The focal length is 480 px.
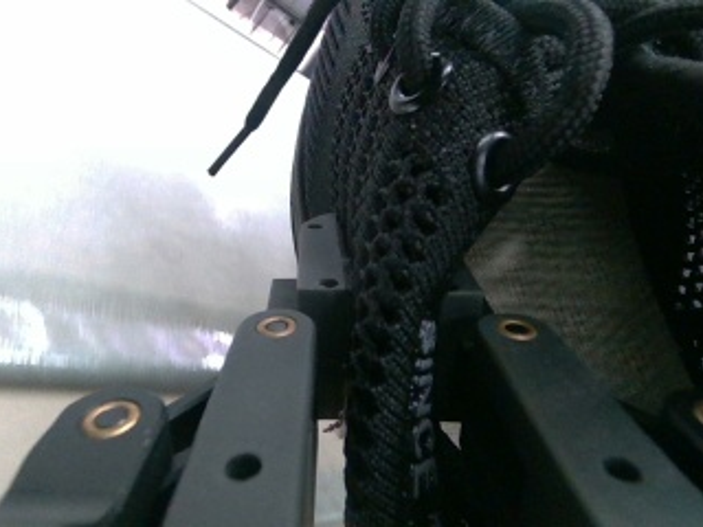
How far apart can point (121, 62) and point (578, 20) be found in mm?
616

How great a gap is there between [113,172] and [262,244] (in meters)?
0.17

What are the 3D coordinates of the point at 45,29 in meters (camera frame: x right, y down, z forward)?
(-0.329, -0.252, 0.500)

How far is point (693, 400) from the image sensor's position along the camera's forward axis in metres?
0.06

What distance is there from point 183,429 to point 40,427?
265mm

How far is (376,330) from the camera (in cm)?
7.8

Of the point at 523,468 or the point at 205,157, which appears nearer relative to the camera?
the point at 523,468

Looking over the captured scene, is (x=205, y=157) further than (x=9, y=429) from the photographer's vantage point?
Yes

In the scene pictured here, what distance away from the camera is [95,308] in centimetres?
34.1

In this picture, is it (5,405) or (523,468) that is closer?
(523,468)

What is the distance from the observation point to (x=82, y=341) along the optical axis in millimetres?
319

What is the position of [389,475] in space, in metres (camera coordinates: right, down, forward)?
(0.006, 0.033, 0.075)

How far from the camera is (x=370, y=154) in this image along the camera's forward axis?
0.09m

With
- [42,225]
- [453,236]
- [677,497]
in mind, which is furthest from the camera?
[42,225]

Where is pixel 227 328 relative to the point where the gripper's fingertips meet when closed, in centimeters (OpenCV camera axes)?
(-11.2, 6.2, 31.1)

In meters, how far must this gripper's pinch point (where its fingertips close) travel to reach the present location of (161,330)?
0.31

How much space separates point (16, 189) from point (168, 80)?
0.32 metres

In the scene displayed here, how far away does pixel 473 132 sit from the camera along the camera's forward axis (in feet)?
0.26

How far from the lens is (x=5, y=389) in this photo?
0.27 meters

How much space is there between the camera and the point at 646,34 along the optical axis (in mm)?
84

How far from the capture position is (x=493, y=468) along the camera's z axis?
0.230 feet

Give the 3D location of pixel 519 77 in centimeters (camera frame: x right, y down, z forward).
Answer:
(2.7, -3.0, 7.7)

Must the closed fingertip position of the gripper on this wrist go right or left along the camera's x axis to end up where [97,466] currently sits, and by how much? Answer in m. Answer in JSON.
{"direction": "left", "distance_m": 0.030}

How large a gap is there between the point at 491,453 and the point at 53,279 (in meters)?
0.35

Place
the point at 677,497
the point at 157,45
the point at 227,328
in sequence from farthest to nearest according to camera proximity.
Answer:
the point at 157,45 > the point at 227,328 > the point at 677,497

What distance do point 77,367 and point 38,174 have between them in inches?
6.93

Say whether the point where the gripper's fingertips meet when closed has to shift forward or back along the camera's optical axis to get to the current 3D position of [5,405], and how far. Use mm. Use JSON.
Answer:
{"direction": "forward", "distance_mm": 156}
